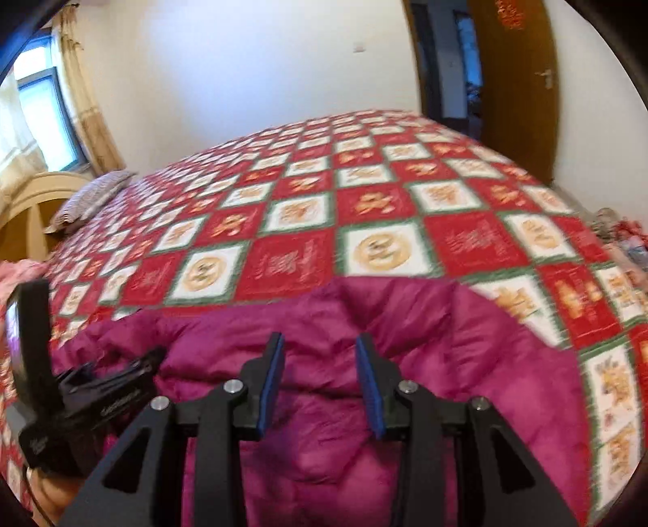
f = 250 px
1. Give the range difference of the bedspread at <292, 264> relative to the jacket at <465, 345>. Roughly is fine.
by 11 centimetres
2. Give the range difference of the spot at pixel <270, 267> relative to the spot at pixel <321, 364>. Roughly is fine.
by 9 centimetres
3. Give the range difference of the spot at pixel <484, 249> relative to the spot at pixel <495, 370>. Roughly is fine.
by 9 centimetres
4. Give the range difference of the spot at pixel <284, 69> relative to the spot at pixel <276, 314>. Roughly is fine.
by 102 centimetres
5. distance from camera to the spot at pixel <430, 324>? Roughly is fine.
Approximately 14 centimetres.
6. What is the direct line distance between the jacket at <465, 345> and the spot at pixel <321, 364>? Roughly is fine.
~8 centimetres
